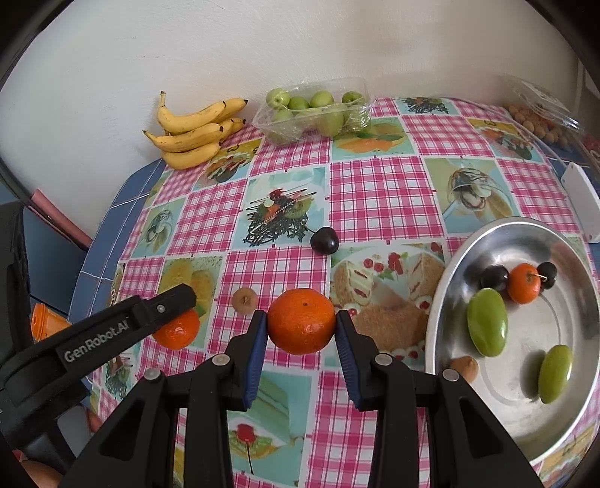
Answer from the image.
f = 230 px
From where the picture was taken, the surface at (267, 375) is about 19cm away.
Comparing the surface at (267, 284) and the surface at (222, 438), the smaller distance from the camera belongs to the surface at (222, 438).
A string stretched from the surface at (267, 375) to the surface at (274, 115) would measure 38cm.
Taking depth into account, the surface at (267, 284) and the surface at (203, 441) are 19cm apart.
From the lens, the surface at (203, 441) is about 4cm away.
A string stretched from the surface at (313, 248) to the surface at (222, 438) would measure 19cm.
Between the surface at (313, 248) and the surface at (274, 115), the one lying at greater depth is the surface at (274, 115).
